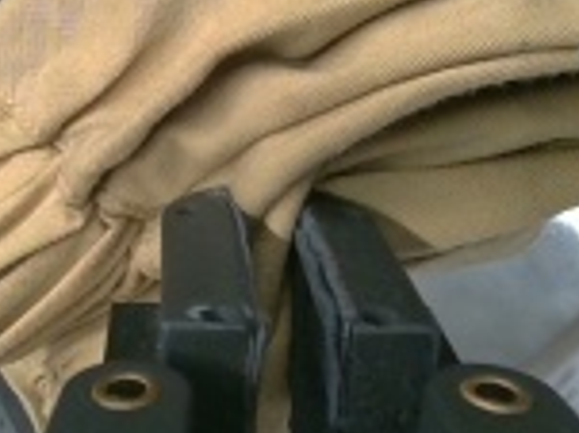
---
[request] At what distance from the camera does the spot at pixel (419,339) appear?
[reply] 8.0 cm or so.
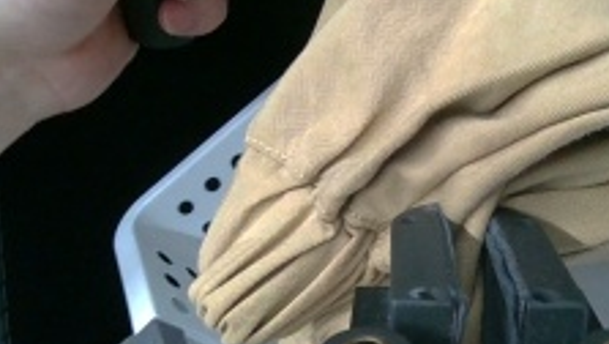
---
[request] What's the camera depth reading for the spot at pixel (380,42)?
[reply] Roughly 11.7 cm.
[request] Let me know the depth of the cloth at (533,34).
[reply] Roughly 9.2 cm.
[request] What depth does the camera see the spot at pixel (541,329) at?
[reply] 7.2 cm or so.
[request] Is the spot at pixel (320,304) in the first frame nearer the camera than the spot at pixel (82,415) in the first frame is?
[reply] no
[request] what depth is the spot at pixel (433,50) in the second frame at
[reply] That's 10.9 cm.
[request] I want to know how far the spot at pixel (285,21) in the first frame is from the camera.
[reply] Roughly 9.6 cm.
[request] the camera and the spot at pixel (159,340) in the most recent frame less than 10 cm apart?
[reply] no
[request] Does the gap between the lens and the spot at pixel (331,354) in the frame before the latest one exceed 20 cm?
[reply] no
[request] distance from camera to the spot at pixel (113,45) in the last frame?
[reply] Maybe 22.7 cm.
